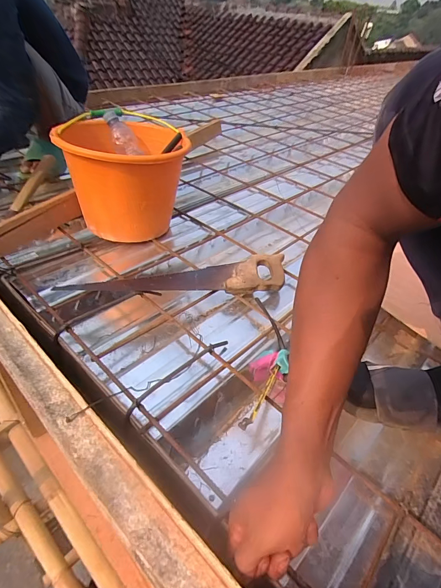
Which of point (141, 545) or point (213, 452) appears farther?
point (213, 452)

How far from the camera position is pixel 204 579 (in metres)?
0.293

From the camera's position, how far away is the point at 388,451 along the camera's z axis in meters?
0.485

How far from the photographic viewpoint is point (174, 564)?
11.75 inches

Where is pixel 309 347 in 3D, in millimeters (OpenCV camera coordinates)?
(88, 53, 332)

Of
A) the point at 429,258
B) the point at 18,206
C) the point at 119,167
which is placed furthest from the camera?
the point at 18,206

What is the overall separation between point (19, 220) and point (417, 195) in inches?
29.77

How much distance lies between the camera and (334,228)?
0.324 meters

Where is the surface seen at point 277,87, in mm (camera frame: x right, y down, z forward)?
(427, -1560, 2516)

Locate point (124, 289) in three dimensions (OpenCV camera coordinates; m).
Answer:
(-0.186, -0.008, 0.646)

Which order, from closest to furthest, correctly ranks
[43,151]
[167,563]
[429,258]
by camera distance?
[167,563]
[429,258]
[43,151]

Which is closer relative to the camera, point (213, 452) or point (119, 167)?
point (213, 452)

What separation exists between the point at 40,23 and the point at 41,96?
18.8 cm

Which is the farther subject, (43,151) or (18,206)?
(43,151)

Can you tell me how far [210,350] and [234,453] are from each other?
0.164 metres

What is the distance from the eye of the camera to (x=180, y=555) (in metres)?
0.305

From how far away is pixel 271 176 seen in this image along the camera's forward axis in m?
1.246

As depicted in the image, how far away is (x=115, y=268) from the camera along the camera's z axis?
2.493 feet

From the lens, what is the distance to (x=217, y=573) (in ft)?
0.971

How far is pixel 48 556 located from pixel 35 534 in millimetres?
108

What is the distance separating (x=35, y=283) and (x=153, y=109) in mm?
1399

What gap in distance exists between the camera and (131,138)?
84.3cm

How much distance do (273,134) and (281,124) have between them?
7.76 inches
